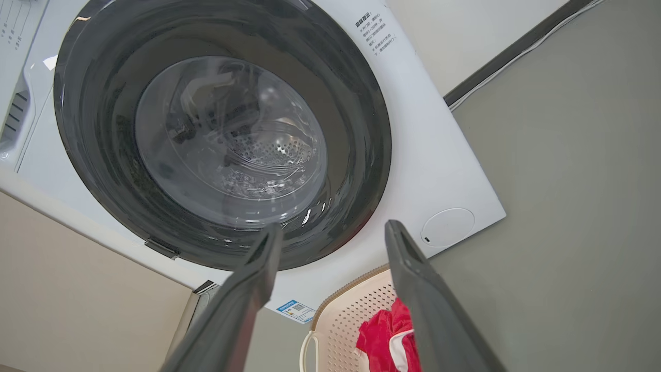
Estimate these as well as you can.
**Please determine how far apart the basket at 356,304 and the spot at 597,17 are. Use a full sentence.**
Going straight from the basket at 356,304 to the spot at 597,17 covers 101.2 cm.

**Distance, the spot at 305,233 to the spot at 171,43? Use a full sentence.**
The distance of the spot at 305,233 from the spot at 171,43 is about 36.1 cm.

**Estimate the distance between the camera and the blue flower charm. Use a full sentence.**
I can't answer that: there isn't a blue flower charm in the photo.

